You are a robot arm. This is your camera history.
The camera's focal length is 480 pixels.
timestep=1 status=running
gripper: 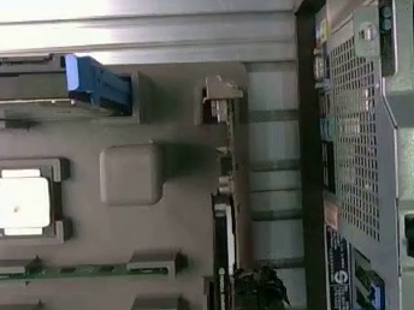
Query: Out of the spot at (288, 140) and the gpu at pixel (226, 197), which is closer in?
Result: the gpu at pixel (226, 197)
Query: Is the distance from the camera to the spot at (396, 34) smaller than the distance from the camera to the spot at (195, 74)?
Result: yes
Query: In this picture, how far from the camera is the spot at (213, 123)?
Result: 36.6 centimeters
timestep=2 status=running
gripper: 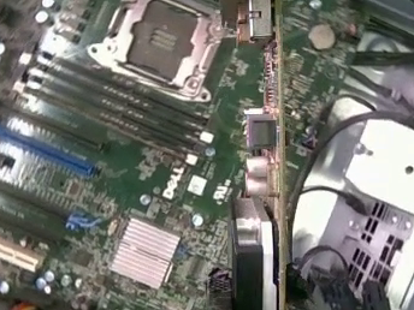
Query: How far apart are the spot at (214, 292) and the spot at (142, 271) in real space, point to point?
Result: 23.9 centimeters
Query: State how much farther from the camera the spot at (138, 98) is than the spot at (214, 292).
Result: 23.2 centimeters
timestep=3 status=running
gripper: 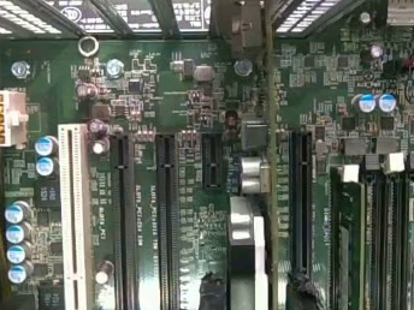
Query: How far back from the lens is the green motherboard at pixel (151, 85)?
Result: 21.7 centimeters
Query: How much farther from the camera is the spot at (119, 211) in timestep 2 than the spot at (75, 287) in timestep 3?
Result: 16.4 centimeters
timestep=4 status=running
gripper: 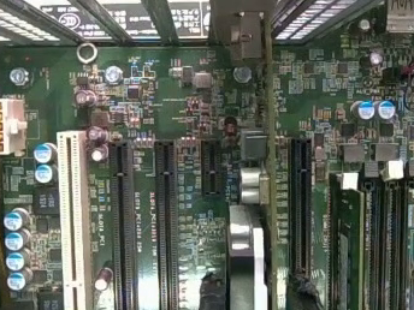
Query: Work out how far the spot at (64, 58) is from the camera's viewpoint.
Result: 21.5 centimeters
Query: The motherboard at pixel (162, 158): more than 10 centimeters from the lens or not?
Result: yes
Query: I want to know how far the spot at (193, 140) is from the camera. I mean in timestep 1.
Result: 37.3 centimeters
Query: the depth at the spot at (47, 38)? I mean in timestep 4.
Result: 19.6 centimeters
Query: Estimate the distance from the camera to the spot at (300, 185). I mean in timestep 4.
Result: 21.8 centimeters
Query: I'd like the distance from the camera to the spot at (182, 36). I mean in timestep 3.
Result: 21.2 centimeters
